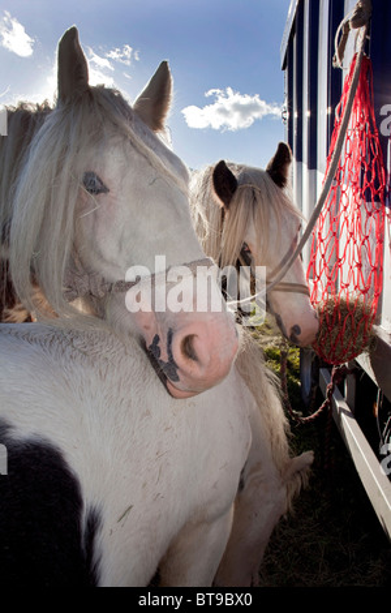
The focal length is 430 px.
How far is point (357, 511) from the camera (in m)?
1.384
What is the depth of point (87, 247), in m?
0.766
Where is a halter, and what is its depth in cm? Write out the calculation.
Pixel: (106, 287)
Endpoints: (65, 287), (214, 264)
Apparent size = sqrt((214 - 65)^2 + (287 - 264)^2) = 151 px
Real size ≈ 27.7 cm
Depth = focal length * real size / apparent size = 430 * 27.7 / 151 = 78.9 cm
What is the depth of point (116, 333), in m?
0.774
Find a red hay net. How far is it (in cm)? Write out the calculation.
Pixel: (349, 232)
Endpoints: (339, 363), (365, 58)
Apparent size = sqrt((365 - 339)^2 + (363 - 58)^2) = 306 px
Real size ≈ 92.1 cm
Depth = focal length * real size / apparent size = 430 * 92.1 / 306 = 129.4 cm
